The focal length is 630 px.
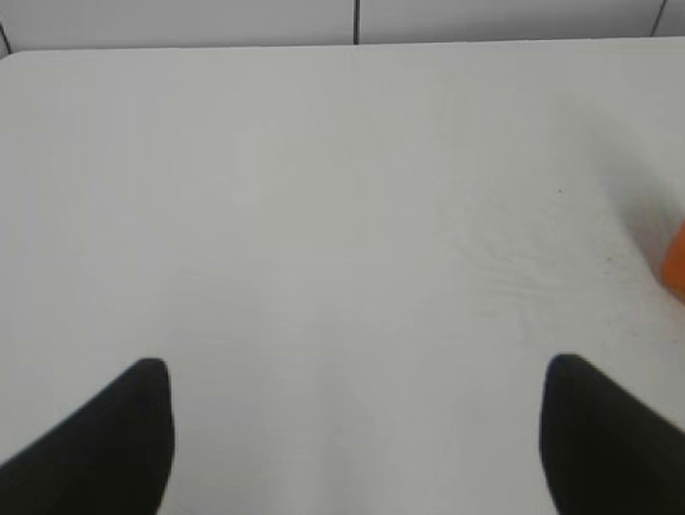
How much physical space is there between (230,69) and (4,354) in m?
0.394

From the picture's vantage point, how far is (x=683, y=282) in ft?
1.514

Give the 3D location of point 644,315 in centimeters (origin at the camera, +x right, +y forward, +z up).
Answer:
(21.5, 45.8, -4.1)

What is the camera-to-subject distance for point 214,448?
387 mm

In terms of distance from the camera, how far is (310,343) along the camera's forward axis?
17.30 inches

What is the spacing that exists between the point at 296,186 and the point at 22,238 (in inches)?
8.80

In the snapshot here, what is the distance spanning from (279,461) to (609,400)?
31.1 cm

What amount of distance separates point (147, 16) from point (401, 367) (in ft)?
1.661

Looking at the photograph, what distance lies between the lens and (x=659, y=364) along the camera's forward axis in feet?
1.411

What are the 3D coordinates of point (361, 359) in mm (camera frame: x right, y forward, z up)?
(13, 431, -68)

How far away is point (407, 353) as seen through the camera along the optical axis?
0.435 meters

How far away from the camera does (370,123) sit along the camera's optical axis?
24.65 inches

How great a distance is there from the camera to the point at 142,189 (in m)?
0.552

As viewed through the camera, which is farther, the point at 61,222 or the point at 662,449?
the point at 61,222

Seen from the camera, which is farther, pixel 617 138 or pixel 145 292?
pixel 617 138

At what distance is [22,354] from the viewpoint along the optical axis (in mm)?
432

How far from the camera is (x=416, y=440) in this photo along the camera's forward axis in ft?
1.283

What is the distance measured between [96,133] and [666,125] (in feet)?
1.827

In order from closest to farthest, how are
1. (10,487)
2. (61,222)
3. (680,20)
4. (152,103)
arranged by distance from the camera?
(10,487) < (61,222) < (152,103) < (680,20)

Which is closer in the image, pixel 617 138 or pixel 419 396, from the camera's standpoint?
pixel 419 396

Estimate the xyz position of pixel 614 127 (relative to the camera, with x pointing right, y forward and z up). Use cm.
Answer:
(26.8, 62.1, 12.8)

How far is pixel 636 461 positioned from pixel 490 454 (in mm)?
316

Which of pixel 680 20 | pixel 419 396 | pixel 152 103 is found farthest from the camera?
pixel 680 20
